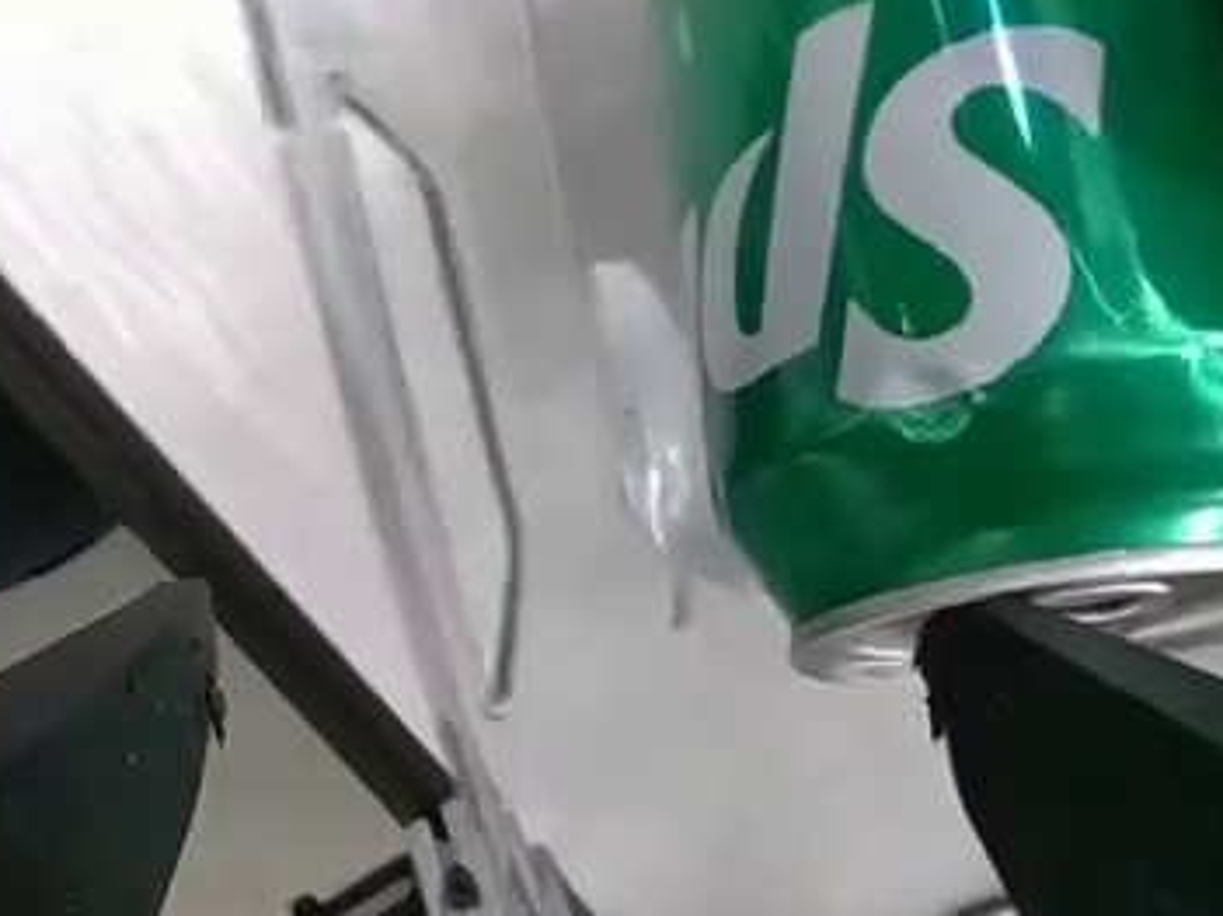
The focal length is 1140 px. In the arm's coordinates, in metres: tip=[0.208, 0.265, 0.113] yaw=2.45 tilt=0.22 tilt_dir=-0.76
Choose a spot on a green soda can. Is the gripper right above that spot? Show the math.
Green soda can: pixel (1050, 391)
Where the gripper would land: (670, 321)
Gap right in the image ~ 0.038 m
Gap up in the image ~ 0.025 m (measured parallel to the ground, though from here the point appears below the landing spot)
Image right, in the arm's axes = (cos(yaw), sin(yaw)) = (cos(2.45), sin(2.45)) = (-0.770, 0.638)
Image up, in the arm's axes = (-sin(yaw), cos(yaw)) = (-0.638, -0.770)
Move = gap right * image right + gap up * image up = 0.038 * (-0.770, 0.638) + 0.025 * (-0.638, -0.770) = (-0.045, 0.005) m
New position = tip + move = (0.208, 0.265) + (-0.045, 0.005) = (0.163, 0.270) m
Length of the move = sqrt((-0.045)**2 + 0.005**2) = 0.045 m
Lined up (within 0.02 m)? 0.045 >= 0.02, so no
